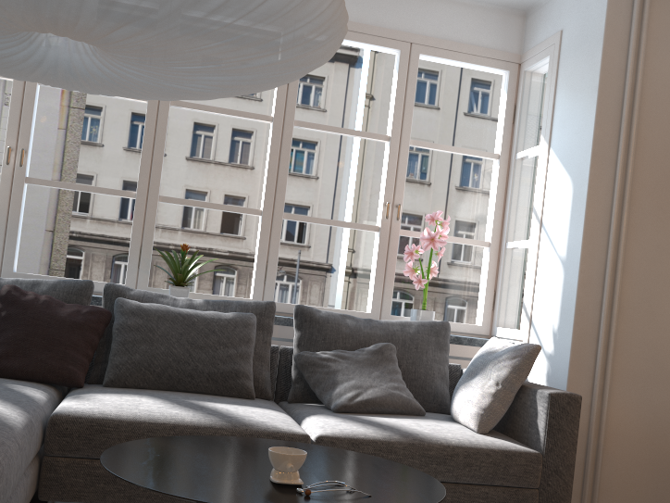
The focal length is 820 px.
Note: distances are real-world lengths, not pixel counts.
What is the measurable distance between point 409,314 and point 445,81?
15737mm

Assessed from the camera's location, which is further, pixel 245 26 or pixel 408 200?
pixel 408 200

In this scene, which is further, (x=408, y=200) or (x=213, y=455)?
(x=408, y=200)

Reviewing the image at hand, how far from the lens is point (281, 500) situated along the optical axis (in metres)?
1.69

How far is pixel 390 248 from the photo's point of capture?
15.6ft

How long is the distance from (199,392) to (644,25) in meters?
2.78

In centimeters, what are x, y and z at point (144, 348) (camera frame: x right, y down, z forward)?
(-83, 43, 359)

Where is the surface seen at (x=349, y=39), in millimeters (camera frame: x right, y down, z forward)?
(83, -1213, 4742)

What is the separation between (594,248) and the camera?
13.1ft

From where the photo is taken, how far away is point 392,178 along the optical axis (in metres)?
4.76

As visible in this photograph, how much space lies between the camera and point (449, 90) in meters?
55.2

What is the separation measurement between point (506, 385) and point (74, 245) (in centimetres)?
5864

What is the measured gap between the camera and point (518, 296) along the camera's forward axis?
29406 mm

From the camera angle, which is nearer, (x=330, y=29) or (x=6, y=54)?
(x=330, y=29)

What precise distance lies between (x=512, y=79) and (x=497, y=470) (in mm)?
2614

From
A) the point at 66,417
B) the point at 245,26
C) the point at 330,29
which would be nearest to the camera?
the point at 245,26

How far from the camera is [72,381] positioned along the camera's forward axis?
3.43 meters

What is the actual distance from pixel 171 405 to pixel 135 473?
1408 millimetres

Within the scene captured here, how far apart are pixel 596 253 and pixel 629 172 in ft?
1.40

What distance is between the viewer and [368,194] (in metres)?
55.5

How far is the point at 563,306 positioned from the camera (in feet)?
13.3

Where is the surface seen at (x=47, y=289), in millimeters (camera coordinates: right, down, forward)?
(-1311, 174, 3744)

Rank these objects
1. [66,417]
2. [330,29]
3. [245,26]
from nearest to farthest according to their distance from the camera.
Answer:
1. [245,26]
2. [330,29]
3. [66,417]
